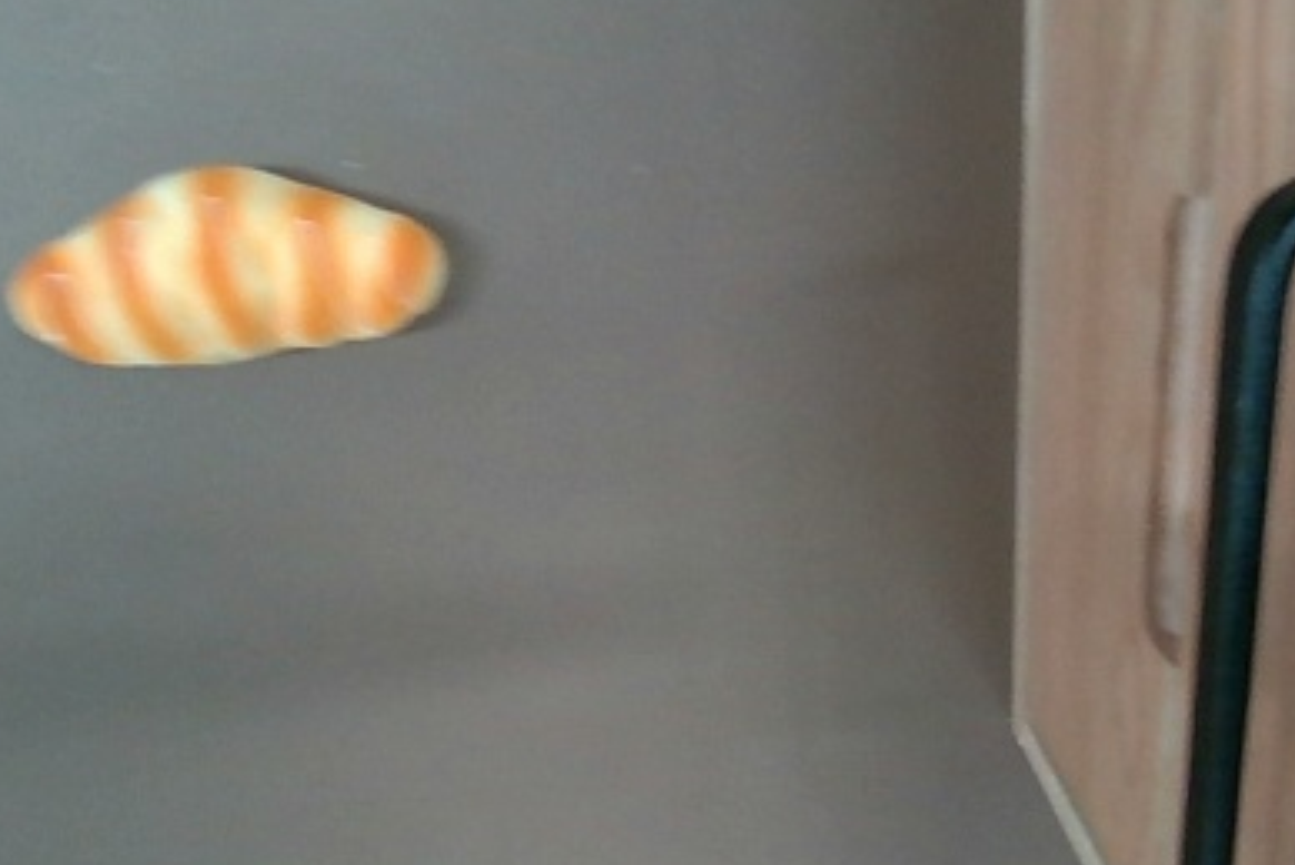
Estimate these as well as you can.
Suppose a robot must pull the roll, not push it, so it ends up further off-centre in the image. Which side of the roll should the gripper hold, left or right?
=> left
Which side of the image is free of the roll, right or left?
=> right
